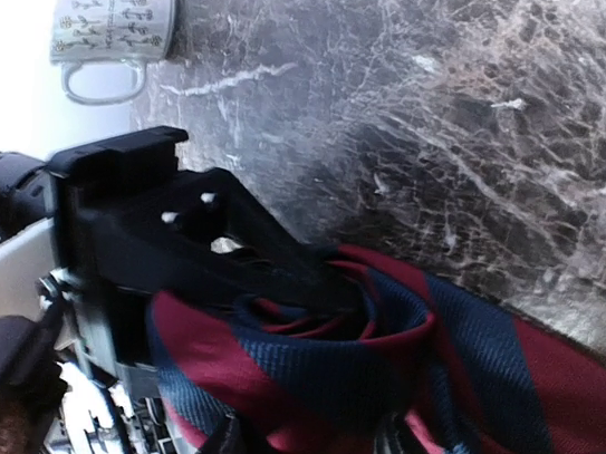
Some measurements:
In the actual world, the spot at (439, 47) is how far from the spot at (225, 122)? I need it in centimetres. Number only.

15.8

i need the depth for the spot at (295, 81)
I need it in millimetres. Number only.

155

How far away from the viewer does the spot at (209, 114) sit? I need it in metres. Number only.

0.248

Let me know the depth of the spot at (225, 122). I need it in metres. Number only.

0.225

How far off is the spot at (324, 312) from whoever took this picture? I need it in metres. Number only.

0.101

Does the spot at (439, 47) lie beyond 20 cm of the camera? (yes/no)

No.

